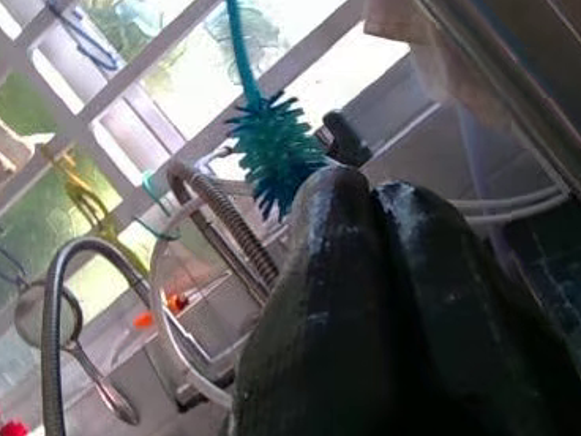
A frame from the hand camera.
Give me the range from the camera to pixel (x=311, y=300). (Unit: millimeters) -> 65 millimeters
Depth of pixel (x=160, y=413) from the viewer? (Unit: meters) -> 0.728 meters
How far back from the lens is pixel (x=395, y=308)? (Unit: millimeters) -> 67 millimeters
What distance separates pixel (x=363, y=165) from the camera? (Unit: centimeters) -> 59.7 centimeters
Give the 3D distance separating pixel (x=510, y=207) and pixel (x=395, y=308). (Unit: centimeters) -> 46.6 centimeters
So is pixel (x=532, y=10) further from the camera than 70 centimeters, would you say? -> no
